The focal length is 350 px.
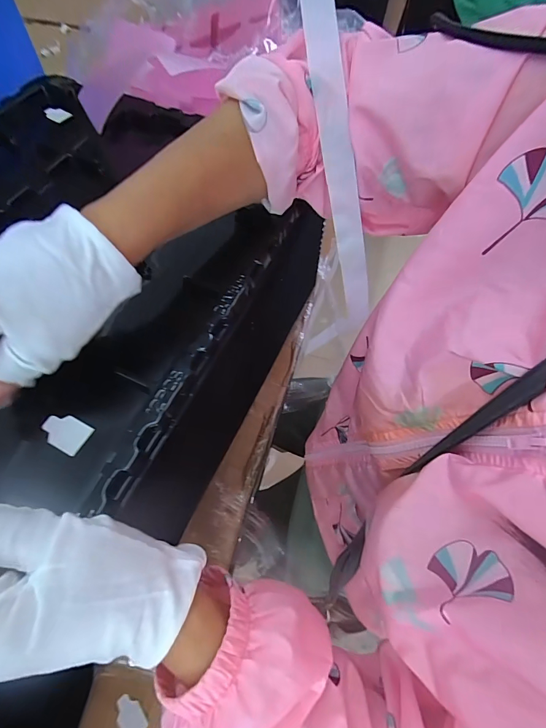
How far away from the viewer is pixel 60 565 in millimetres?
143

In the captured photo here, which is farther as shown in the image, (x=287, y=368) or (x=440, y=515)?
(x=287, y=368)

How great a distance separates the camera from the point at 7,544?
0.487ft

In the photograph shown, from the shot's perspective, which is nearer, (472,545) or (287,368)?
(472,545)

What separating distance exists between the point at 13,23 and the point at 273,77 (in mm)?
487

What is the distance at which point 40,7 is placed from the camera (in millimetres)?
1127

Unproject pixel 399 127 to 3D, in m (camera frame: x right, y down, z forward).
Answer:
(0.072, -0.134, 0.197)

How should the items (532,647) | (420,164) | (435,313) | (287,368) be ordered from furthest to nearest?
(287,368) → (435,313) → (420,164) → (532,647)

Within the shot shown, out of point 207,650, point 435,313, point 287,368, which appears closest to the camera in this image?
point 207,650

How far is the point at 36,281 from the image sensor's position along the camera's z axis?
0.518ft

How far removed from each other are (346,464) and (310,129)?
12.71 inches

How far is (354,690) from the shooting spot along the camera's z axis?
0.694 feet

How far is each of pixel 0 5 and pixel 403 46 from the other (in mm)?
528

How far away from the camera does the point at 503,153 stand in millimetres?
171

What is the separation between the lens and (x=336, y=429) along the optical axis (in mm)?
415

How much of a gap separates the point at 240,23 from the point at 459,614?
0.727 metres

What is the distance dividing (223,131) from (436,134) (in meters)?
0.121

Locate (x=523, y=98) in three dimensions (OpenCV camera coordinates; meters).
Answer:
(0.120, -0.127, 0.166)

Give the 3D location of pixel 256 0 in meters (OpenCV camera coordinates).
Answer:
(-0.023, -0.507, 0.487)

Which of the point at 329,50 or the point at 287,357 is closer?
the point at 329,50

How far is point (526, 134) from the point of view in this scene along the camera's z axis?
16.4cm

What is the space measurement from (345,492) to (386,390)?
185mm

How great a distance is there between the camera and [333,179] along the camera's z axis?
24.2 cm
